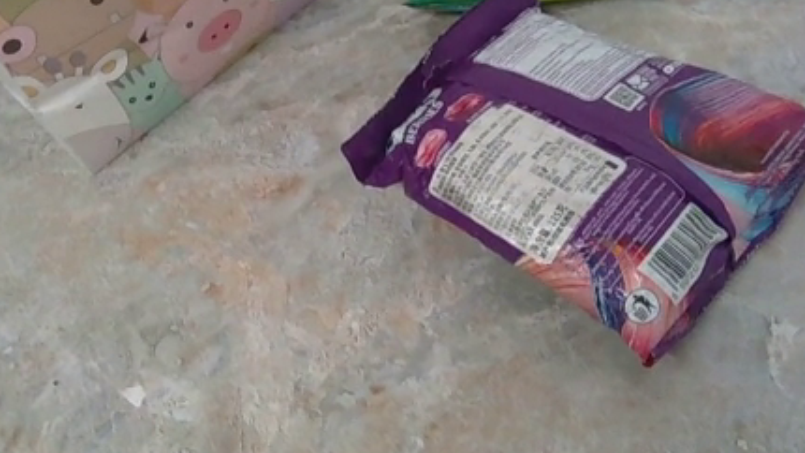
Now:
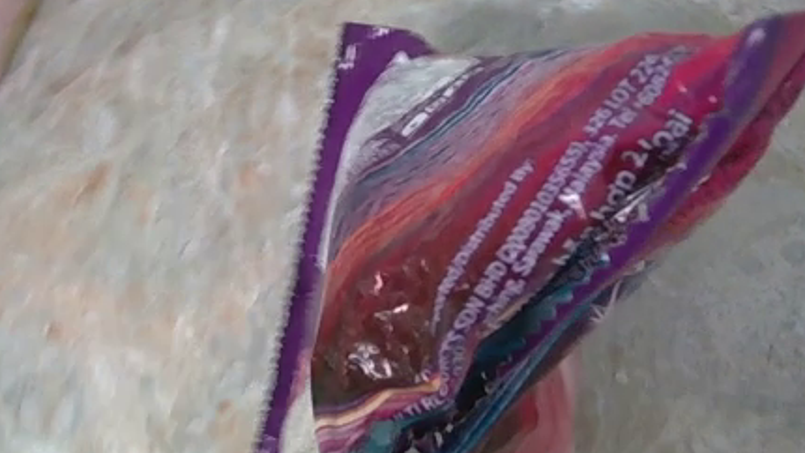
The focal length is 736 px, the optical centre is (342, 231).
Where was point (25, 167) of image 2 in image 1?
[215, 157]
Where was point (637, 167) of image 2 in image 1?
moved
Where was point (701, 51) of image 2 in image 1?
moved
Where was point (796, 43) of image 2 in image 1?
moved
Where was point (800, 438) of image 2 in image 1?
out of view
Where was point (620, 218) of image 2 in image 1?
moved
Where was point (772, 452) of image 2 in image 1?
out of view
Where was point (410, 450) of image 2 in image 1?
on the gripper
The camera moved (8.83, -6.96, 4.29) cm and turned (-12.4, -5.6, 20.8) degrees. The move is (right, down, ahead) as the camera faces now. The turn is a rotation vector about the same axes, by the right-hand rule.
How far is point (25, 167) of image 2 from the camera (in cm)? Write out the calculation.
Match in image 1: (215, 157)
Lens distortion: small
Without the rotation = (215, 157) rotated by (12.4, 5.6, -20.8) degrees = (236, 35)
Disparity in x = 236 − 25 = 211 px
Pixels from centre = 236 − 342 = -106 px
Depth = (focal length × move right − pixels from centre × move ahead) / disparity = (736 × 8.83 − (-106) × 4.29) / 211 = (6498.88 − (-454.74)) / 211 = 6953.62 / 211 = 33.0 cm
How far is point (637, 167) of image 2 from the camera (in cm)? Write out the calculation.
Match in image 1: it moved, so can't triangulate
Estimated depth ≈ 7.8 cm
